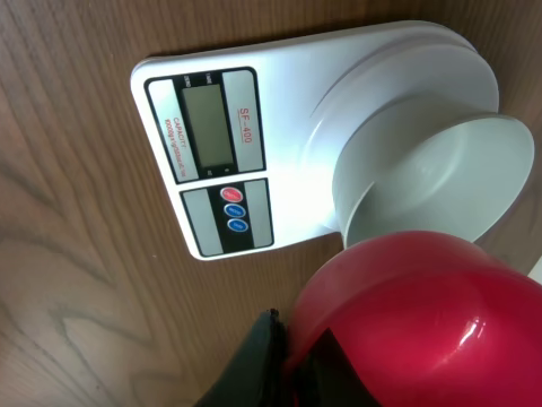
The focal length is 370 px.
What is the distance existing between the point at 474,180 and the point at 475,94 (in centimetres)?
5.5

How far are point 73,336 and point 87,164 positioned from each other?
0.590 feet

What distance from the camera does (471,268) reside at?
0.249 feet

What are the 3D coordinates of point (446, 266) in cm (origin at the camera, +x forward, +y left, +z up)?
(7.6, -3.7, -1.3)

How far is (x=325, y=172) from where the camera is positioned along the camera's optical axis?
0.22m

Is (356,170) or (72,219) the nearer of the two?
(356,170)

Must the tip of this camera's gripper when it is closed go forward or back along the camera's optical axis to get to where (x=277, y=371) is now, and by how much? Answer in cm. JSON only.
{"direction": "back", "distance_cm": 2.4}

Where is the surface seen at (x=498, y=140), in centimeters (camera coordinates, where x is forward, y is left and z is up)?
(20.0, -12.9, 3.6)

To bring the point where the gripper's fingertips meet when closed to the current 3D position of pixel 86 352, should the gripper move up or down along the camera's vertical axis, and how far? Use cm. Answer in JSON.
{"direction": "down", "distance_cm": 10.1}

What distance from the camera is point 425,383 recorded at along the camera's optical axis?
4.19 inches

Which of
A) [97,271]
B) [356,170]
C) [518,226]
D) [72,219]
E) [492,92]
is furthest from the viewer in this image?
[518,226]

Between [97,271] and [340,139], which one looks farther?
[97,271]

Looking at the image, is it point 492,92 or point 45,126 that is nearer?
point 45,126

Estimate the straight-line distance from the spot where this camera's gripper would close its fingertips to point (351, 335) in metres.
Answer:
0.02

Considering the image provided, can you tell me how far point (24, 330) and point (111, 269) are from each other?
9.1 cm

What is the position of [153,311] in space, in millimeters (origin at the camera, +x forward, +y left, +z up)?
(328, 104, -95)

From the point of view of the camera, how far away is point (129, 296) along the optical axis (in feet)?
1.00

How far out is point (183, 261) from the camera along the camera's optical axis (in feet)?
0.97

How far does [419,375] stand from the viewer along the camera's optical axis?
106 millimetres

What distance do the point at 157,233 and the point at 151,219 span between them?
15mm

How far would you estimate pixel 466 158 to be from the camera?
0.23 metres

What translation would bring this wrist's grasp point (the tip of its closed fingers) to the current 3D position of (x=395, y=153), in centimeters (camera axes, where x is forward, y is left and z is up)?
(7.5, -5.5, 5.8)

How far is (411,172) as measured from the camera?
0.24 meters

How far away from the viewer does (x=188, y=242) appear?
26.4cm

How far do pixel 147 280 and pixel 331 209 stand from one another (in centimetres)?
16.0

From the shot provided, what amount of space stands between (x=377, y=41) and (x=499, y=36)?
0.11 meters

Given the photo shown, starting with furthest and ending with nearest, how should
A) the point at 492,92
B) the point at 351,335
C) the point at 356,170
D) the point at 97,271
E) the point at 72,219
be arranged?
1. the point at 97,271
2. the point at 72,219
3. the point at 492,92
4. the point at 356,170
5. the point at 351,335
